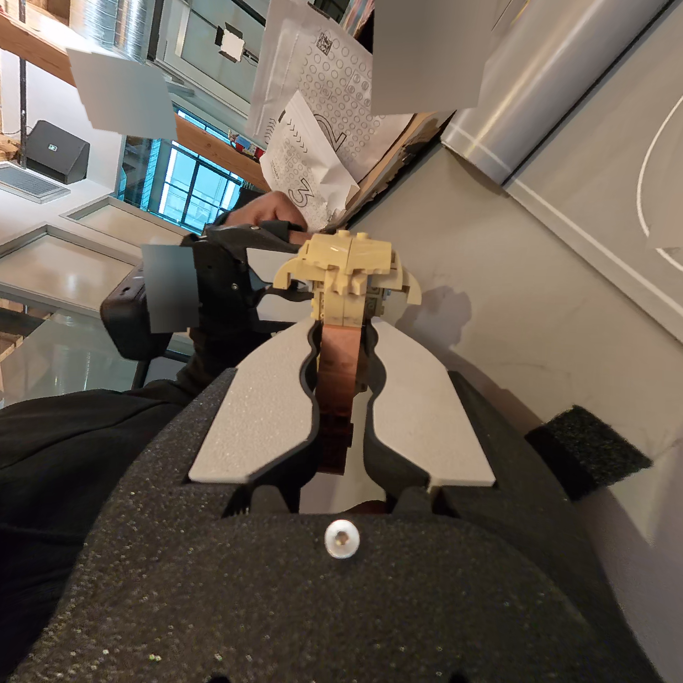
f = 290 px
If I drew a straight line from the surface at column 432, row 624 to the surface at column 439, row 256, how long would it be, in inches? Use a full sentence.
The actual distance between the surface at column 432, row 624 and the surface at column 439, row 256 is close to 7.0 inches.
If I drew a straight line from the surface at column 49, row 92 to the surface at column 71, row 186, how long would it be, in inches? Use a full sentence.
The actual distance between the surface at column 49, row 92 and the surface at column 71, row 186 is close to 34.5 inches.
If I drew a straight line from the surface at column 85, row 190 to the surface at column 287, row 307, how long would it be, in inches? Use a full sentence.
The actual distance between the surface at column 85, row 190 and the surface at column 287, row 307 is close to 180.0 inches.
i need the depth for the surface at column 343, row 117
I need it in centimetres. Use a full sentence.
The surface at column 343, row 117 has a depth from the camera of 28.3 centimetres.
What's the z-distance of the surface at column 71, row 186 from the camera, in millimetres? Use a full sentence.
The camera is separated from the surface at column 71, row 186 by 3215 millimetres.
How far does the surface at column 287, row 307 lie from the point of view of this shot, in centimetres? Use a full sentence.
The estimated depth of the surface at column 287, row 307 from the camera is 24.2 centimetres.
